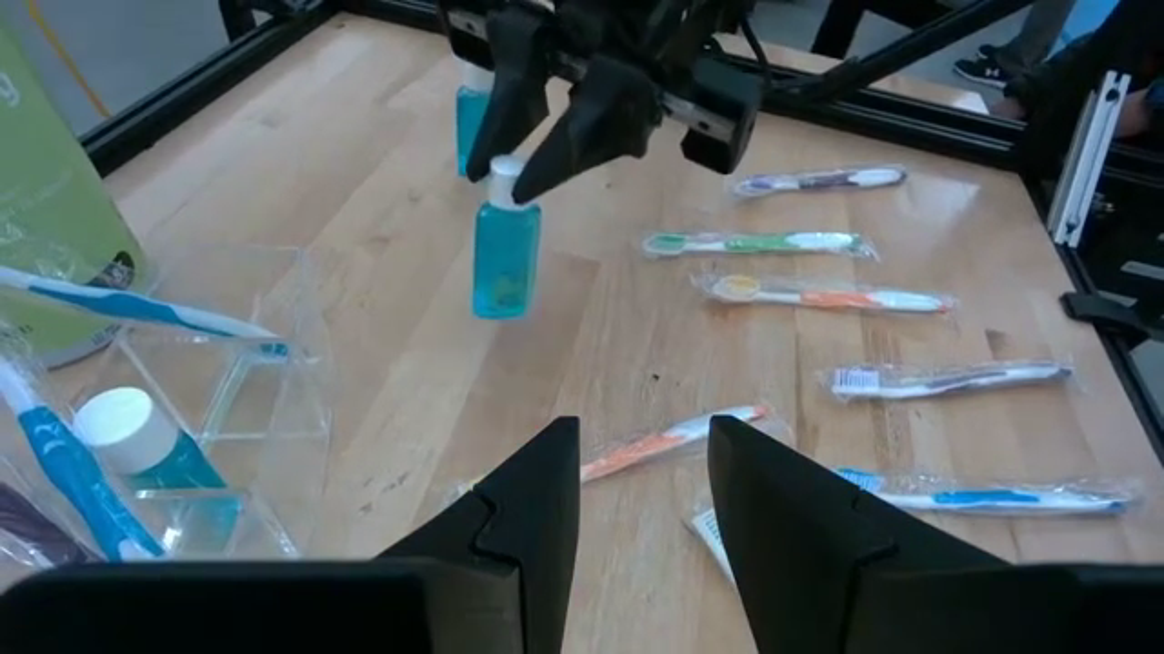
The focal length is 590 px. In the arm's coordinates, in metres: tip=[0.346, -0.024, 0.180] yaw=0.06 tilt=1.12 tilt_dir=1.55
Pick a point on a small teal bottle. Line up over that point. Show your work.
Small teal bottle: pixel (506, 218)
Going straight down, the gripper lands: below the image
Offset right in the image: about -0.037 m
Offset up in the image: about 0.182 m
Image right, in the arm's axes = (cos(yaw), sin(yaw)) = (cos(0.06), sin(0.06)) = (0.998, 0.060)
Image up, in the arm's axes = (-sin(yaw), cos(yaw)) = (-0.060, 0.998)
Move = offset right * image right + offset up * image up = -0.037 * (0.998, 0.060) + 0.182 * (-0.060, 0.998) = (-0.048, 0.179) m
New position = tip + move = (0.346, -0.024) + (-0.048, 0.179) = (0.298, 0.155) m
Length of the move = sqrt((-0.048)^2 + 0.179^2) = 0.185 m
Already lined up (within 0.02 m)? 0.185 >= 0.02, so no
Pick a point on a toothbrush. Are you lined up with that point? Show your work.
Toothbrush: pixel (70, 465)
Going straight down, the gripper lands: below the image
Offset right in the image: about -0.152 m
Offset up in the image: about 0.029 m
Image right, in the arm's axes = (cos(yaw), sin(yaw)) = (cos(0.06), sin(0.06)) = (0.998, 0.060)
Image up, in the arm's axes = (-sin(yaw), cos(yaw)) = (-0.060, 0.998)
Move = offset right * image right + offset up * image up = -0.152 * (0.998, 0.060) + 0.029 * (-0.060, 0.998) = (-0.153, 0.020) m
New position = tip + move = (0.346, -0.024) + (-0.153, 0.020) = (0.193, -0.004) m
Length of the move = sqrt((-0.153)^2 + 0.020^2) = 0.154 m
Lined up (within 0.02 m)? 0.154 >= 0.02, so no
